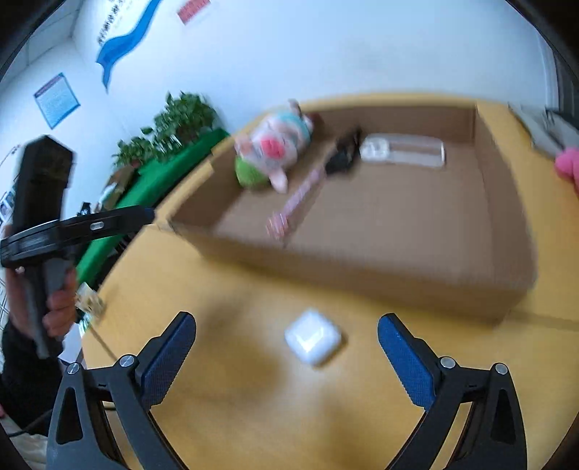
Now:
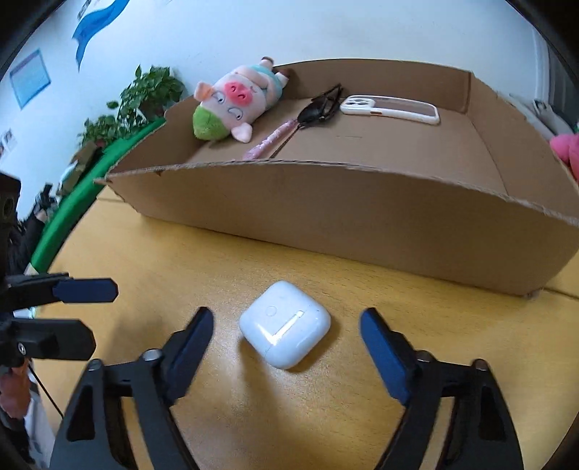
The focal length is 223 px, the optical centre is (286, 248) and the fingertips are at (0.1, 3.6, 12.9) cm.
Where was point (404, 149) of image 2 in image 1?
[409, 200]
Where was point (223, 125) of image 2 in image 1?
[263, 176]
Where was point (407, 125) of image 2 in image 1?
[416, 170]
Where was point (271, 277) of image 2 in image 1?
[305, 305]
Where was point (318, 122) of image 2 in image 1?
[342, 172]
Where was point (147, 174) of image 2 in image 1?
[217, 239]
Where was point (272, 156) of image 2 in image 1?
[306, 213]
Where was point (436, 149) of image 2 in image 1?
[439, 198]
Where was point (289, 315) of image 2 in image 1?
[316, 332]
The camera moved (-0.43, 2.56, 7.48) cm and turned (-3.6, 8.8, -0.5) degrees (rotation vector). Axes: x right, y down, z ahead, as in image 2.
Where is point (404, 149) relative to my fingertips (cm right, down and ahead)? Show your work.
In image 1: (409, 200)
Lens distortion: too large to triangulate
Depth by eye ≈ 19.6 cm
Right of the camera ≈ 12.5 cm
Down from the camera ≈ -10.6 cm
From the fingertips = (right, down, depth) − fingertips = (12.5, -10.6, 19.6) − (0.1, 3.6, 12.9) = (12.4, -14.2, 6.7) cm
Is that point where the fingertips would close? no
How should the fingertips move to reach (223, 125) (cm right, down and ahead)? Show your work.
In image 1: (263, 176)
Lens distortion: too large to triangulate
Depth by eye ≈ 27.0 cm
Right of the camera ≈ -8.9 cm
Down from the camera ≈ -17.4 cm
From the fingertips = (right, down, depth) − fingertips = (-8.9, -17.4, 27.0) − (0.1, 3.6, 12.9) = (-9.0, -21.0, 14.1) cm
Is that point where the fingertips would close? no
